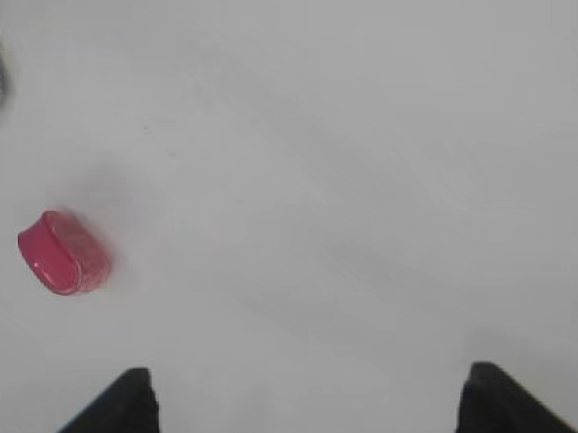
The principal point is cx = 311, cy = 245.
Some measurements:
Give the pink sharpener's location relative to the fingertip point as (x, y, z) in centimetres; axes follow the camera with x right, y down, z forward. -> [-10.5, -2.0, 17.1]
